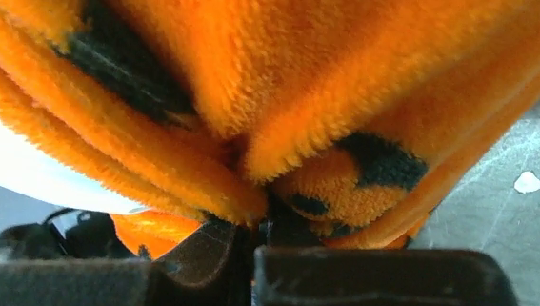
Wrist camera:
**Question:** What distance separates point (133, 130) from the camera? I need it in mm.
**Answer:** about 78 millimetres

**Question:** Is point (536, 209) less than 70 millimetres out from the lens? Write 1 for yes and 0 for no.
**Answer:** 0

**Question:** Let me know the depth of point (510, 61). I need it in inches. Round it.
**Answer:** about 3 inches

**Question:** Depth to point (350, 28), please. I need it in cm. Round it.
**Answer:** about 6 centimetres

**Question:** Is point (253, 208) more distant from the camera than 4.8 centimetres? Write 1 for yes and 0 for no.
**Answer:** 1

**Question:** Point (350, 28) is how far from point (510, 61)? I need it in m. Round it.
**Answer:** about 0.03 metres

